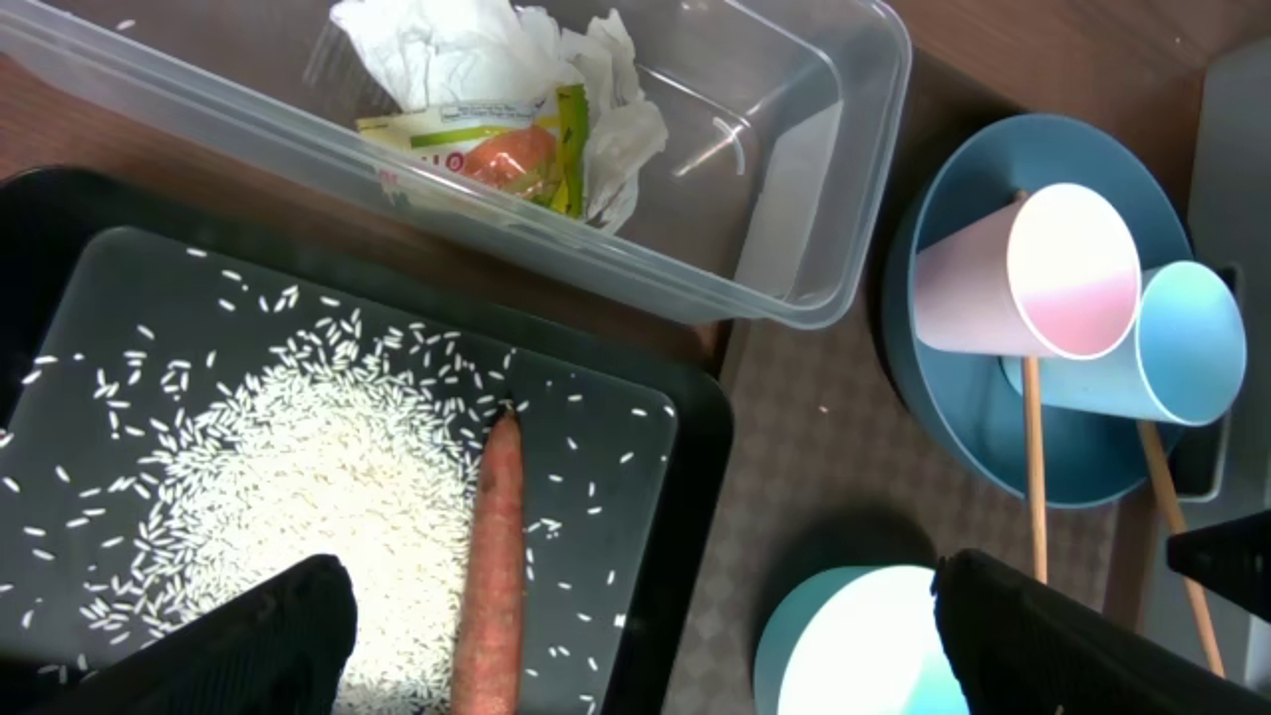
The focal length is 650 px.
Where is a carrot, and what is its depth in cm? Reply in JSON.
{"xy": [487, 652], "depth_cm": 25.0}
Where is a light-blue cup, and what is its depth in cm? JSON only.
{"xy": [1166, 378], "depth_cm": 31.5}
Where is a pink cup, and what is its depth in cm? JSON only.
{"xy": [1039, 255], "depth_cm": 30.0}
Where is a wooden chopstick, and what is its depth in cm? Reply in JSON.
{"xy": [1158, 467], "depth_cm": 32.8}
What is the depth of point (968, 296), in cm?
29.0
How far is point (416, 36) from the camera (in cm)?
25.7
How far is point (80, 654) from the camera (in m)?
0.231
